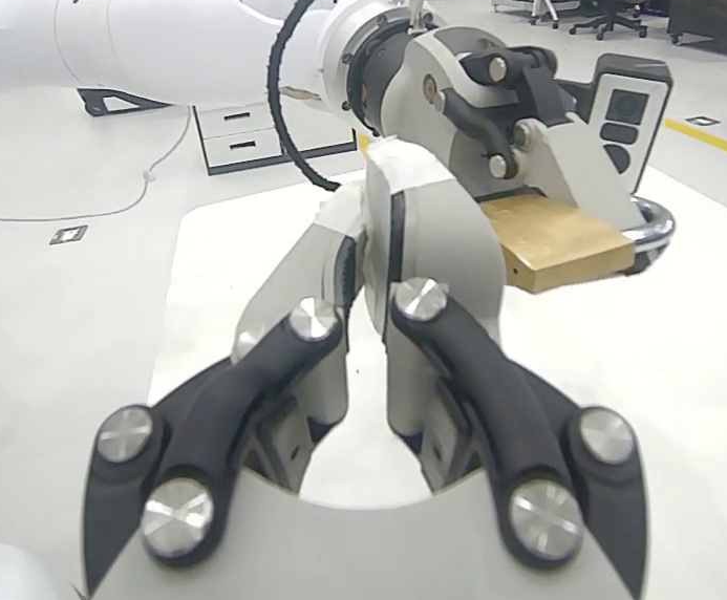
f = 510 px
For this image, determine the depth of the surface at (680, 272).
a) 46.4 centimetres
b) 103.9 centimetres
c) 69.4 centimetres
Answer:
a
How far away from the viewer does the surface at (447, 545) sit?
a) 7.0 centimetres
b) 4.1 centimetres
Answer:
a
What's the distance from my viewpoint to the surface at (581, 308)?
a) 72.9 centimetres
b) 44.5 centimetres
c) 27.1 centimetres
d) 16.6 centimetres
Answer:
b
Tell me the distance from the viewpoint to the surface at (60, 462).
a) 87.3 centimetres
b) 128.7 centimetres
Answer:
b
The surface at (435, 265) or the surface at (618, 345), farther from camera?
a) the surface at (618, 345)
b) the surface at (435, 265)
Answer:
a
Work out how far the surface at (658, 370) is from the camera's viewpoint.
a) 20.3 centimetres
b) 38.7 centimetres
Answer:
b
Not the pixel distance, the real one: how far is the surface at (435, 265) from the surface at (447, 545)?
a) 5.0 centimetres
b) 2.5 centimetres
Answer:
a
